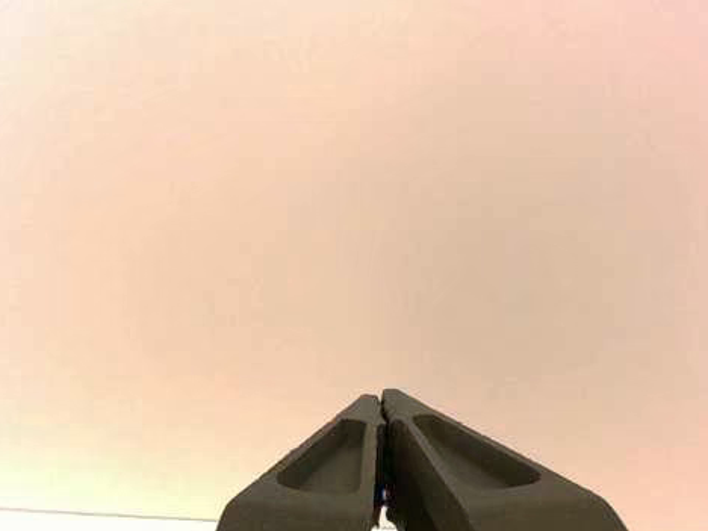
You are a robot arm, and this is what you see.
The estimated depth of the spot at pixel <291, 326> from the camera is 74.8 cm.
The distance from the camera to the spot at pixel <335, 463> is 9.6 cm.
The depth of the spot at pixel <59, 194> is 77.6 cm.
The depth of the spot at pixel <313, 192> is 71.3 cm.
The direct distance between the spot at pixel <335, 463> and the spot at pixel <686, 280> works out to 65.6 cm.
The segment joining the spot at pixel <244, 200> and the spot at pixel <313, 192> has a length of 8.2 cm.
